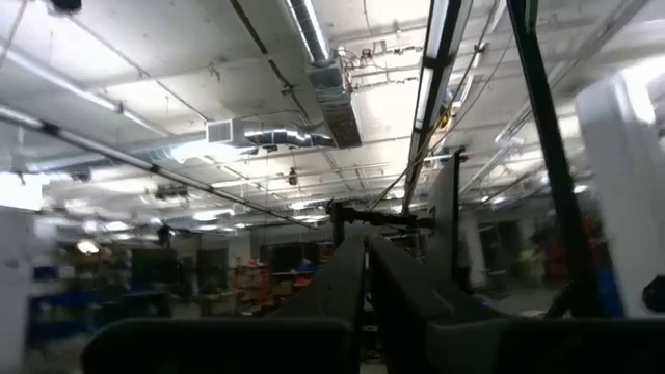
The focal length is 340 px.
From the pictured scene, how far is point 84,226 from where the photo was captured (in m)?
4.569

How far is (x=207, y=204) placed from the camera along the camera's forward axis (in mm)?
5074

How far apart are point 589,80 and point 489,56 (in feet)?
3.851

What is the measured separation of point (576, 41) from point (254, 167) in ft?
12.884

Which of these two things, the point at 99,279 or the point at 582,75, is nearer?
the point at 582,75

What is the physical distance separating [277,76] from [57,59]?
5.830ft

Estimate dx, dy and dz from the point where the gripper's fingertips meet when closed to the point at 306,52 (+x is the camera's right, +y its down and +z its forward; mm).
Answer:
(-218, -994, 2267)

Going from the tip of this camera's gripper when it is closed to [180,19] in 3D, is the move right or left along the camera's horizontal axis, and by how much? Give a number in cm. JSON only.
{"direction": "left", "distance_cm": 114.8}

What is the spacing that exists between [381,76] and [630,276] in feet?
8.920

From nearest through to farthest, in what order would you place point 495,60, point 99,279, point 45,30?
point 45,30, point 495,60, point 99,279

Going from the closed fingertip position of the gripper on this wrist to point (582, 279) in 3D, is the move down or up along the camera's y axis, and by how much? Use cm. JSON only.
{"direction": "down", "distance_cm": 16.0}

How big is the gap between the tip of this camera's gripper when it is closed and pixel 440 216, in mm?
1184

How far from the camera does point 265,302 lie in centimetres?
458.2

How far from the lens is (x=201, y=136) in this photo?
3605mm

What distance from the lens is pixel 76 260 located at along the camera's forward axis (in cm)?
424.1

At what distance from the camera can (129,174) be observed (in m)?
4.321

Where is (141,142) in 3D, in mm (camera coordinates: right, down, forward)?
(-2120, -518, 3659)

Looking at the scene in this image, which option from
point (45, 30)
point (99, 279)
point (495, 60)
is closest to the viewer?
point (45, 30)

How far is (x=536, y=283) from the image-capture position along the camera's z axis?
13.974ft

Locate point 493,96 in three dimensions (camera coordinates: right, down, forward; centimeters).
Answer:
(167.4, -99.9, 355.4)

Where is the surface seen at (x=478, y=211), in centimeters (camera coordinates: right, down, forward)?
(203.8, 30.3, 478.1)

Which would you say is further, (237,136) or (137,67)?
(237,136)

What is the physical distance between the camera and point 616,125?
3055mm

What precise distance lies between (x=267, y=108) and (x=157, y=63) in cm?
109.9

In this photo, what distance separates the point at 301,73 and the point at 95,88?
6.294ft

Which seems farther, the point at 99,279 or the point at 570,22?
the point at 99,279

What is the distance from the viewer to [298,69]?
3.025 m
